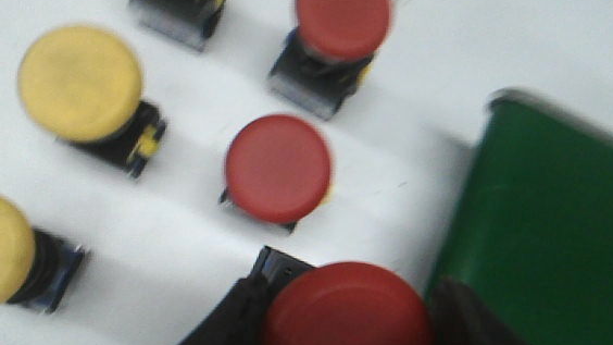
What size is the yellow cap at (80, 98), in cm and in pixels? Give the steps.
Physical size: about 3.9 cm
Edges: (80, 26), (80, 142)
Apparent size = 142 - 26 = 116 px
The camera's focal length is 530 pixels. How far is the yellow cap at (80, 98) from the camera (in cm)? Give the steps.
Distance from the camera = focal length * physical size / apparent size = 530 * 3.9 / 116 = 17.8 cm
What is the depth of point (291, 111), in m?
0.270
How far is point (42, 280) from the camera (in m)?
0.201
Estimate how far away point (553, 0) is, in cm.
31.7
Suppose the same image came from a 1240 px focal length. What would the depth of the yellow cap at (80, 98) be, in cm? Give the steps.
Distance from the camera = focal length * physical size / apparent size = 1240 * 3.9 / 116 = 41.7 cm
